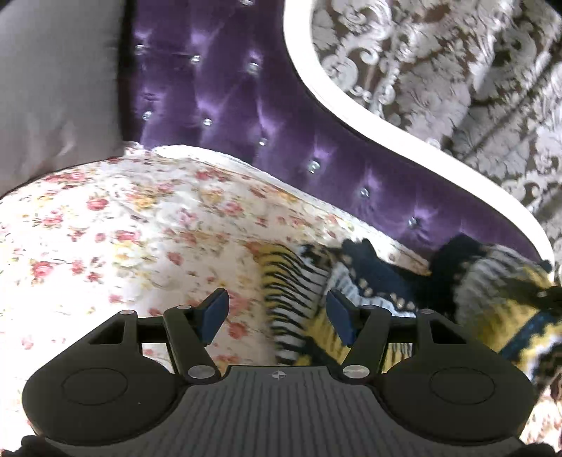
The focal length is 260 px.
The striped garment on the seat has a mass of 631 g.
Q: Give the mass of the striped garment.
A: The striped garment has a mass of 631 g.
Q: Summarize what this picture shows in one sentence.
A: A black two-fingered gripper is positioned over a striped, multicolored garment lying on a floral-covered seat.
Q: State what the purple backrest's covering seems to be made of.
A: It seems to be made of a shiny, velvet-like fabric.
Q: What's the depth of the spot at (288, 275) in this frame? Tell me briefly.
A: Estimated at 246 mm.
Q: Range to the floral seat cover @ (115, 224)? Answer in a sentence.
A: That's 212 mm.
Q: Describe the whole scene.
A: A seat with a pale floral cover sits in front of a tufted purple backrest with shiny buttons and a curved white trim. A crumpled garment with dark, yellow and striped areas lies on the seat, with part of it blurred at the right. A black gripper reaches in from the bottom, a grey cushion is at the upper left, and patterned grey fabric hangs behind.
